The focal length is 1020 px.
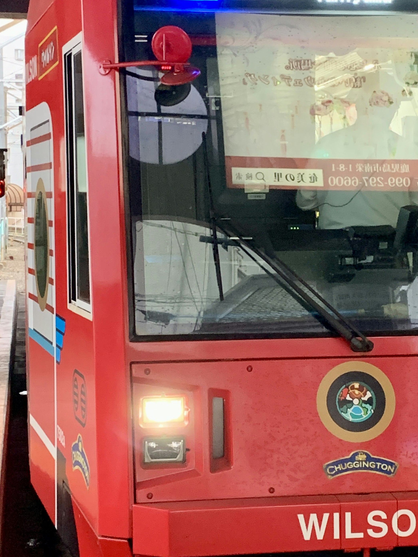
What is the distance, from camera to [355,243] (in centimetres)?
398

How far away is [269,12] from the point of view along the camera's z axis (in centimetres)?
391

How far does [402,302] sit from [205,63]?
1198 mm

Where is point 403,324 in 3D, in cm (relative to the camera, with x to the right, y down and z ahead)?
(76, 18, 394)

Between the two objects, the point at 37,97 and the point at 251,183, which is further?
the point at 37,97

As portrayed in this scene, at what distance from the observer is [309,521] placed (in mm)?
3742

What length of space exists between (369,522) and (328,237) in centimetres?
110

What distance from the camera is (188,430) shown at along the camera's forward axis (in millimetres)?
3815

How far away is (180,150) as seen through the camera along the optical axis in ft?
12.7

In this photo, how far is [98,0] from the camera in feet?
12.6

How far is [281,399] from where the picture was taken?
3.86m

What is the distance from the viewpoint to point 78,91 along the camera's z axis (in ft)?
13.6

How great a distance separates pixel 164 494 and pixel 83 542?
63 cm

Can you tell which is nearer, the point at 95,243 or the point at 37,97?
the point at 95,243

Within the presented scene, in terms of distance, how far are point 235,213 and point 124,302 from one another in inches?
21.3

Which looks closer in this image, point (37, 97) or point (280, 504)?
point (280, 504)

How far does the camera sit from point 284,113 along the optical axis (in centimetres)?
391

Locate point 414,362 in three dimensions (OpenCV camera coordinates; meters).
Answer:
(0.80, 0.32, 3.91)

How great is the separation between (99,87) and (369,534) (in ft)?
6.43

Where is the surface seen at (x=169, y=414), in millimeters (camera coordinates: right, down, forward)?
(-147, 510, 3806)

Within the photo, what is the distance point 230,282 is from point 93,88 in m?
0.89
